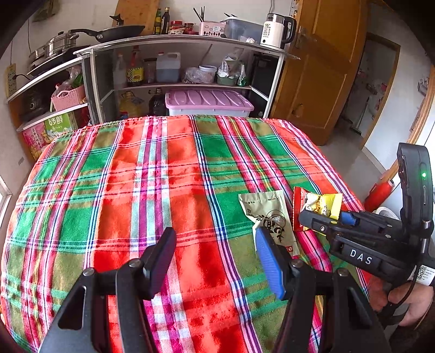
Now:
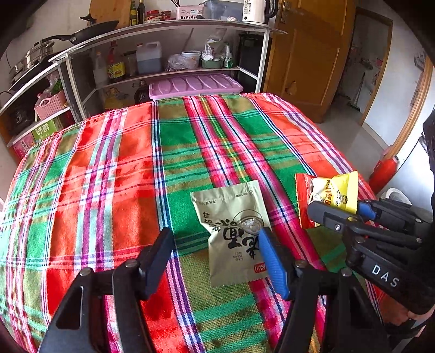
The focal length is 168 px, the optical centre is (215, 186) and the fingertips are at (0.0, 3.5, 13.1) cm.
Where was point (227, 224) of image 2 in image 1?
[264, 217]
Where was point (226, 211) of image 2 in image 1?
[262, 209]
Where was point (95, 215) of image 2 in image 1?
[153, 205]
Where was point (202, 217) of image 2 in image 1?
[247, 211]
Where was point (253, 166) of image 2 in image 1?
[275, 180]
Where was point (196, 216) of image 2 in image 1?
[241, 210]
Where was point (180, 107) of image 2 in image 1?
[214, 125]
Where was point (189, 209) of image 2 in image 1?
[235, 206]
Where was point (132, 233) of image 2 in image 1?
[190, 220]
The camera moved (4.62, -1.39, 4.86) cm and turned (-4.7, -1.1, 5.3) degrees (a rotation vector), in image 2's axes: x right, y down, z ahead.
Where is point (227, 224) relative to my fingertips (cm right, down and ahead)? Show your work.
Same point in image 1: (264, 217)
Lens distortion: small
Without the rotation = (264, 217) rotated by (4.7, 1.1, -5.3) degrees = (269, 198)
Parallax in x = 269 - 227 = 42 px
Pixels from centre = 269 - 215 = 54 px
Depth = (focal length · move right - pixels from centre · move ahead) / parallax = (168 · 4.62 - 54 · 4.86) / 42 = (776.16 - 262.44) / 42 = 513.72 / 42 = 12.2 cm
Right of the camera = (x - centre x) · depth / focal length = (227 - 215) · 12.2 / 168 = 0.9 cm
Down from the camera = (y - centre y) · depth / focal length = (224 - 186) · 12.2 / 168 = 2.8 cm
From the fingertips = (right, down, depth) - fingertips = (0.9, 2.8, 12.2) - (0.0, 3.5, 13.1) = (0.9, -0.7, -0.9) cm
Is that point where the fingertips would close? yes
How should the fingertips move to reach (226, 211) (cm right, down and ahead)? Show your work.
Same point in image 1: (262, 209)
Lens distortion: small
Without the rotation = (262, 209) rotated by (4.7, 1.1, -5.3) degrees = (266, 191)
Parallax in x = 266 - 226 = 40 px
Pixels from centre = 266 - 215 = 51 px
Depth = (focal length · move right - pixels from centre · move ahead) / parallax = (168 · 4.62 - 51 · 4.86) / 40 = (776.16 - 247.86) / 40 = 528.3 / 40 = 13.2 cm
Right of the camera = (x - centre x) · depth / focal length = (226 - 215) · 13.2 / 168 = 0.9 cm
Down from the camera = (y - centre y) · depth / focal length = (211 - 186) · 13.2 / 168 = 2.0 cm
From the fingertips = (right, down, depth) - fingertips = (0.9, 2.0, 13.2) - (0.0, 3.5, 13.1) = (0.9, -1.5, 0.1) cm
Is that point where the fingertips would close? maybe
